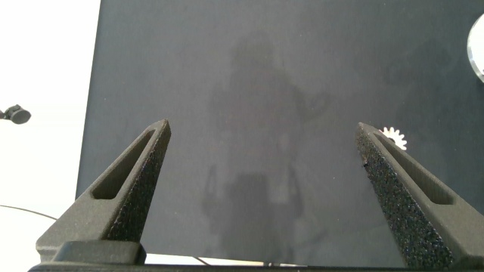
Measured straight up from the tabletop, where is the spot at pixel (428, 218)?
~25.9 cm
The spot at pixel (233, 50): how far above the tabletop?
~0.0 cm
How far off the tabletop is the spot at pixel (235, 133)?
~0.0 cm
